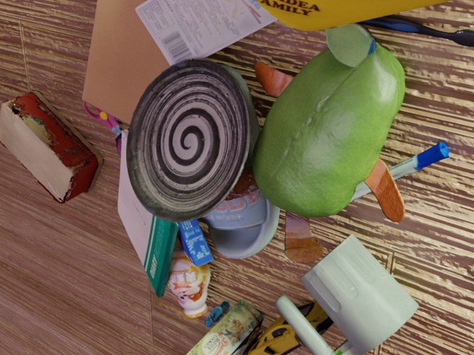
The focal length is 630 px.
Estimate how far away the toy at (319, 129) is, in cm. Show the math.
Edge pixels: (358, 25), (297, 262)
Physical span ~ 24.6 cm
Apparent span = sqrt((358 - 297)**2 + (262 - 25)**2) = 245 px
Distance = focal length * physical span / apparent span = 630 * 24.6 / 245 = 63.3 cm
